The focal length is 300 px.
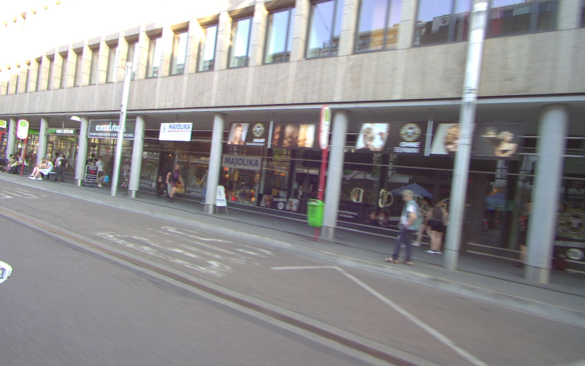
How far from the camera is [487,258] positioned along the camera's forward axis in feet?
30.4

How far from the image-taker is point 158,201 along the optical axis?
1467 cm

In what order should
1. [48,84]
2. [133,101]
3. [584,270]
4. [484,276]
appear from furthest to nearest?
[48,84] → [133,101] → [584,270] → [484,276]

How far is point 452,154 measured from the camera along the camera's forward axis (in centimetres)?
768

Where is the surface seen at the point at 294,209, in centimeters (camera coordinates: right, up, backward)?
(4, -78, -1351)

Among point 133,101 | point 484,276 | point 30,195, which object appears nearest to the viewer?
point 484,276

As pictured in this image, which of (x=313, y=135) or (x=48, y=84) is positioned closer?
(x=313, y=135)

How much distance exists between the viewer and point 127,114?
47.2 feet

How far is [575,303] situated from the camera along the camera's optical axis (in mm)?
5344

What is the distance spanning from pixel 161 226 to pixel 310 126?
5387 mm

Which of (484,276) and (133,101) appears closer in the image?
(484,276)

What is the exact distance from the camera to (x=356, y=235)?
10.7m

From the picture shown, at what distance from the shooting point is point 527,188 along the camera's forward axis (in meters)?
9.53

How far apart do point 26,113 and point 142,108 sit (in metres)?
12.7

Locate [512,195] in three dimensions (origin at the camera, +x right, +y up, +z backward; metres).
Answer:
(8.06, -0.16, -11.06)

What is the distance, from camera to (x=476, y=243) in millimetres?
10011

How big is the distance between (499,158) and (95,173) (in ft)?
64.0

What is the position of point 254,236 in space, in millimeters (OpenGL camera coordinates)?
(-1029, -1140, -7833)

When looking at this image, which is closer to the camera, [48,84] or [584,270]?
[584,270]

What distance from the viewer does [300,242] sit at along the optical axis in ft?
26.0

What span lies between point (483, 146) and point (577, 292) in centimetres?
349

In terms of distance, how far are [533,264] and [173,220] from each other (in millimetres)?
9513

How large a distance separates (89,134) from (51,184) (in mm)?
3264
